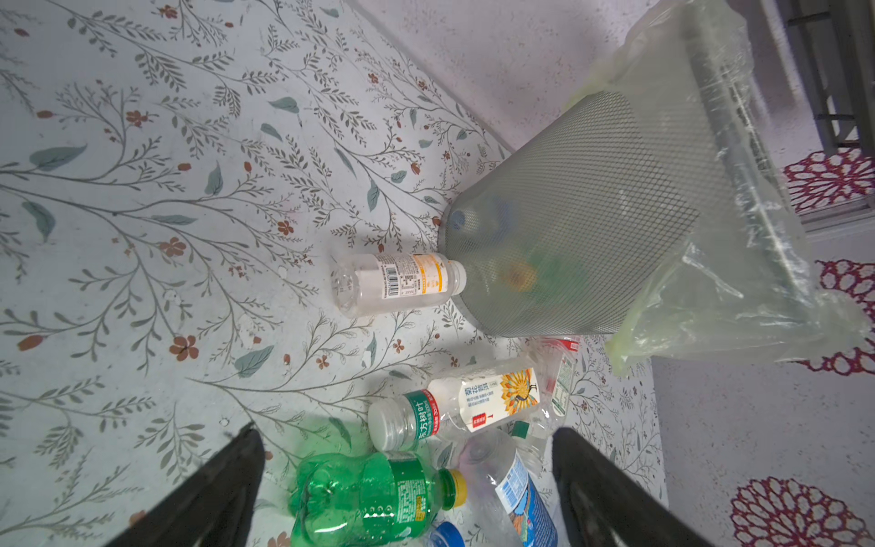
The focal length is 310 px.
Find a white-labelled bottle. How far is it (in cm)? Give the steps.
Location: (378, 283)
Endpoints: (395, 254), (403, 310)
Span in the image = sqrt((403 - 395)^2 + (310 - 254)^2) = 57 px
Physical span: about 5.3 cm
Distance = focal length * physical span / span in the image = 310 * 5.3 / 57 = 28.8 cm
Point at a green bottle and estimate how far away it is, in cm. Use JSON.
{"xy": [369, 500], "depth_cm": 23.2}
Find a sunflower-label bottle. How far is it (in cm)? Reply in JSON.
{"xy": [463, 403], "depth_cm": 30.2}
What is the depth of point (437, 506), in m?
0.265
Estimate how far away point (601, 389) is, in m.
0.566
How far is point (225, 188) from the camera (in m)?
0.280
